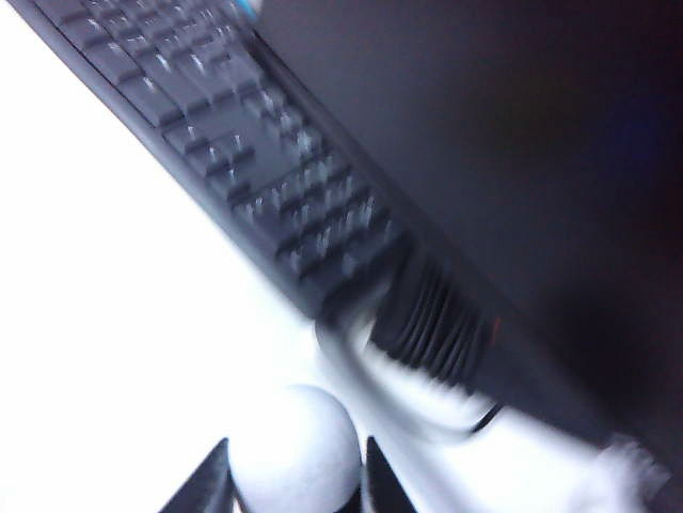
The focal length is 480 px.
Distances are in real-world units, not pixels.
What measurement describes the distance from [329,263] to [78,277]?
0.438 ft

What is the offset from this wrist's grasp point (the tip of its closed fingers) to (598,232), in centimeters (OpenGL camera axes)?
(9.0, 4.4, -6.2)

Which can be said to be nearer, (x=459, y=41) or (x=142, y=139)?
(x=459, y=41)

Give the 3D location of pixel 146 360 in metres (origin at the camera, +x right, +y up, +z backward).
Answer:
(-0.103, -0.054, -0.250)

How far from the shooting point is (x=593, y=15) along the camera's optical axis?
129 millimetres

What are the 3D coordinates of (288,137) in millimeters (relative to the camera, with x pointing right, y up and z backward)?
(-38, 75, -311)

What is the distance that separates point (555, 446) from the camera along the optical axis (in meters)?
0.28

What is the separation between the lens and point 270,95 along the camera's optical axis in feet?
1.06

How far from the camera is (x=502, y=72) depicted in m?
0.15

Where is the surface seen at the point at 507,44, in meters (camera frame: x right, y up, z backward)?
(0.049, 0.065, -0.150)

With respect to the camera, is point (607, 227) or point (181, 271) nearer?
point (607, 227)

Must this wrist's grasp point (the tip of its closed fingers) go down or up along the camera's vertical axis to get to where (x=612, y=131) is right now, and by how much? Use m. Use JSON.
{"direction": "up", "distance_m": 0.072}

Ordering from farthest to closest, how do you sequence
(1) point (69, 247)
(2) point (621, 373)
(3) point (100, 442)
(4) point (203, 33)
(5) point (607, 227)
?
(4) point (203, 33)
(1) point (69, 247)
(3) point (100, 442)
(2) point (621, 373)
(5) point (607, 227)

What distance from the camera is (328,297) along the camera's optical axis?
26.3cm

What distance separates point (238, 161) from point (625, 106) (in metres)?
0.21

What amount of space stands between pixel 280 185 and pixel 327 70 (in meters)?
0.09

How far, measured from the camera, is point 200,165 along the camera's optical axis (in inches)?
11.05

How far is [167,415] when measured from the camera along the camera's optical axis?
0.24 metres

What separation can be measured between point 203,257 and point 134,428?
97 millimetres

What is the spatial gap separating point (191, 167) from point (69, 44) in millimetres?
113

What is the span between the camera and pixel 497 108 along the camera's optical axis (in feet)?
0.53

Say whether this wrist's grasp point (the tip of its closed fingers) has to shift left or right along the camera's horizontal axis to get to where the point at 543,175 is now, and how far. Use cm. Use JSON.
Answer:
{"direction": "right", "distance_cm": 7.4}

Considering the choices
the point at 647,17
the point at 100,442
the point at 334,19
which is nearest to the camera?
the point at 647,17

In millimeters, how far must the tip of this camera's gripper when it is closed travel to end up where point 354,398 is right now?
172

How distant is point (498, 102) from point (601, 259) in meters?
0.06

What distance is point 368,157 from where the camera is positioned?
226 mm

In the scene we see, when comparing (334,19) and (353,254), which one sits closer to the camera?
(334,19)
